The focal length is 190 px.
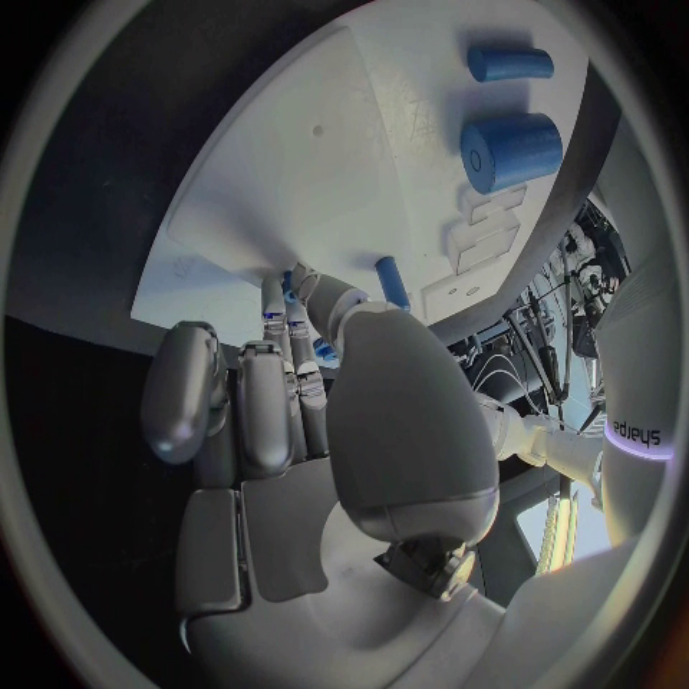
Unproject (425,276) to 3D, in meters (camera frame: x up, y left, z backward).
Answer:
(0.061, -0.097, -0.200)

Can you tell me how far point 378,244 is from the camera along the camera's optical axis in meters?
0.139

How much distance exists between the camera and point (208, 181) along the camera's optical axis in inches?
2.52

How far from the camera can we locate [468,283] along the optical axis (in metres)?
0.228

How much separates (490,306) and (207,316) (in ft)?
1.847

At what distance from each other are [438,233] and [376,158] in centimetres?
8.9

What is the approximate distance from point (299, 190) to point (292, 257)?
1.68 inches

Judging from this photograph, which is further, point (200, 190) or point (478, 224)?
point (478, 224)

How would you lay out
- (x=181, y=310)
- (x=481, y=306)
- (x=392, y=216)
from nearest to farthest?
1. (x=392, y=216)
2. (x=181, y=310)
3. (x=481, y=306)

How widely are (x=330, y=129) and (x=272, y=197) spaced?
0.040 metres

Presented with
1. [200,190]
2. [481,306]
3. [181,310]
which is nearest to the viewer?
[200,190]

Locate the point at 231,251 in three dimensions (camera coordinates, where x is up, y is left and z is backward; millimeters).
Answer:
(46, 67, -104)

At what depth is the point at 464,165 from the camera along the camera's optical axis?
0.271 ft

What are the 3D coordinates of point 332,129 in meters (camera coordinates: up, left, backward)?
(0.077, 0.003, -0.066)

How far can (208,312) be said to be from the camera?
0.545ft

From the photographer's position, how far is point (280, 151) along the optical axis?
6.8cm

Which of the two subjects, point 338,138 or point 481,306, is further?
point 481,306

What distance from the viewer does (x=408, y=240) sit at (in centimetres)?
14.2

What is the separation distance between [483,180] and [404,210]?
2.15 inches

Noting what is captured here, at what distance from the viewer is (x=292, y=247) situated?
0.118 m

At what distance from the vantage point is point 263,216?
0.092 metres

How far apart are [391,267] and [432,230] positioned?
1.86 inches

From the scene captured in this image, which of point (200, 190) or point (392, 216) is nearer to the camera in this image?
point (200, 190)
